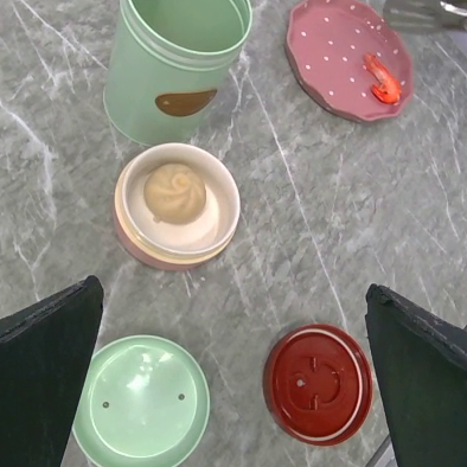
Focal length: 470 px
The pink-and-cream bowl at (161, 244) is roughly 11.7 cm across.
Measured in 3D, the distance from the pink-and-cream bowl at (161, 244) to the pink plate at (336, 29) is 40.5 cm.
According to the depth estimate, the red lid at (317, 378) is 47.3 cm from the camera.
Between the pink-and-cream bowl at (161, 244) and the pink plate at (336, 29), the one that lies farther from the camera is the pink plate.
